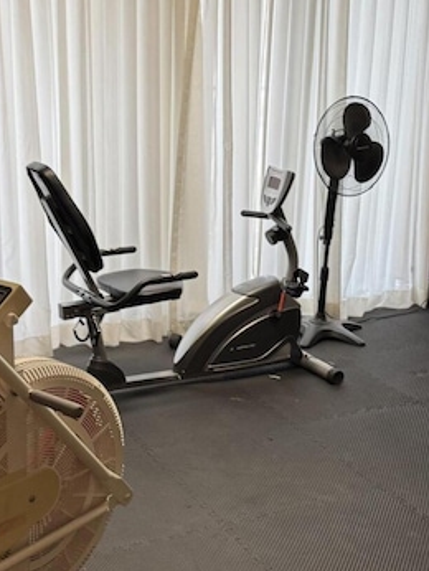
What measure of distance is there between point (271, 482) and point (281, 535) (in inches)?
13.9

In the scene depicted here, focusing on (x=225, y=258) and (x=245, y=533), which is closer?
(x=245, y=533)

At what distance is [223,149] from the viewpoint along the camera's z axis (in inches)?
178

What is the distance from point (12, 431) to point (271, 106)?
109 inches

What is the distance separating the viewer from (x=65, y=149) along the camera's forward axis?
4.21 metres

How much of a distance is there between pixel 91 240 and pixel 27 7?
108 cm

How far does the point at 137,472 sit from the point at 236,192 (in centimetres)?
174

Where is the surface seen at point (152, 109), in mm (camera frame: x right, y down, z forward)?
(-272, -778, 4333)

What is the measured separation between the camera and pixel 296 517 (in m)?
3.04

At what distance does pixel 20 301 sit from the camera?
225 centimetres

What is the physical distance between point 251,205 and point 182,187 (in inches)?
16.6

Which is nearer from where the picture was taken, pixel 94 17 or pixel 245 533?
pixel 245 533

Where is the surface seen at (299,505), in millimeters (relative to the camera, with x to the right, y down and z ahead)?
(279, 722, 3113)

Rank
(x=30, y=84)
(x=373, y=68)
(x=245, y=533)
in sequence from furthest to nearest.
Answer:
(x=373, y=68) > (x=30, y=84) > (x=245, y=533)

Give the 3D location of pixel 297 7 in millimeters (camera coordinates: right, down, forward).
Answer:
(392, -1296, 4555)

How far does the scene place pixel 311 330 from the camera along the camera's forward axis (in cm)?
461

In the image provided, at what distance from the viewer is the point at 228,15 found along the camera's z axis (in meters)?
4.38

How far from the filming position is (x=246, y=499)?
3.15 m

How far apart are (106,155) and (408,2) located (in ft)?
5.68

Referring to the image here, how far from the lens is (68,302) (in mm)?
4330

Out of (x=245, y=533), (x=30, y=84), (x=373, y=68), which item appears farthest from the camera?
(x=373, y=68)

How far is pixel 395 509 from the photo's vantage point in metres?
3.10

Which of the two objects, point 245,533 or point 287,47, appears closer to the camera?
point 245,533
